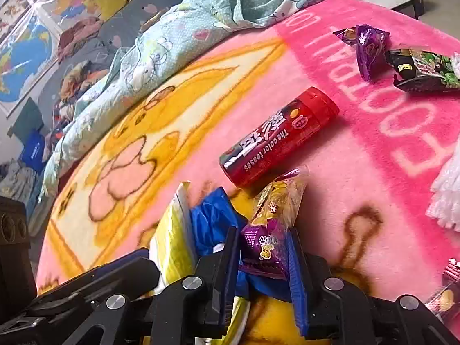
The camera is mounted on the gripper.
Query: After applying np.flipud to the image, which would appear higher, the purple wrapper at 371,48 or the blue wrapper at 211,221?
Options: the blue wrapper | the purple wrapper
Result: the blue wrapper
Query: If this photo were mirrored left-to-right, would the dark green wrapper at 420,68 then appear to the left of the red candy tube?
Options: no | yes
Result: yes
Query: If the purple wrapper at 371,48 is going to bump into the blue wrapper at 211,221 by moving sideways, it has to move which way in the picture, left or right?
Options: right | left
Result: left
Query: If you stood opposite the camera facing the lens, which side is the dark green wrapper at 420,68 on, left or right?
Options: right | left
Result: left
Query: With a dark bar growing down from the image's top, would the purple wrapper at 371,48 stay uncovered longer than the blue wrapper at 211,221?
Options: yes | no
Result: no
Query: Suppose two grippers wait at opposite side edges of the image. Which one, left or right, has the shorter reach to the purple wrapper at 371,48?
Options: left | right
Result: right
